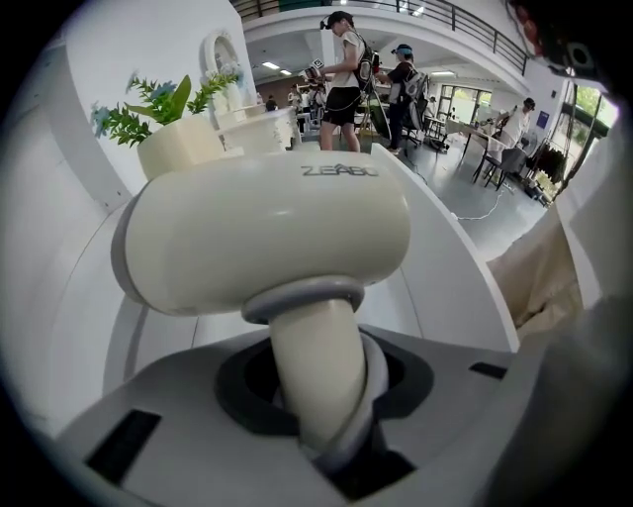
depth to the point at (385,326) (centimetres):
14.5
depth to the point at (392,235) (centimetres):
7.2
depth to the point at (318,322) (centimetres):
6.5
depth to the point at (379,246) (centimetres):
7.1
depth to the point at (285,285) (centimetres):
6.5
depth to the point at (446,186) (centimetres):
139.8
